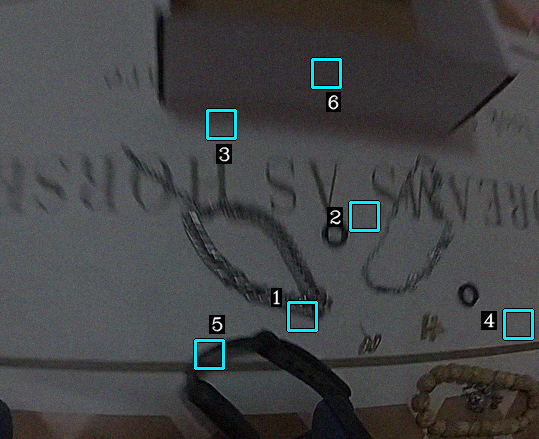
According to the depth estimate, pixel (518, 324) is 24.3cm from the camera.
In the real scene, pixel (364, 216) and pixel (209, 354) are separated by 10.7cm, point to point.
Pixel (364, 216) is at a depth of 23.6cm.
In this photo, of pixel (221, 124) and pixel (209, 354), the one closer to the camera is pixel (209, 354).
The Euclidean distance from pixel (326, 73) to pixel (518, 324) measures 18.4cm.
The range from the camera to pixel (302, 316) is 21.2cm.
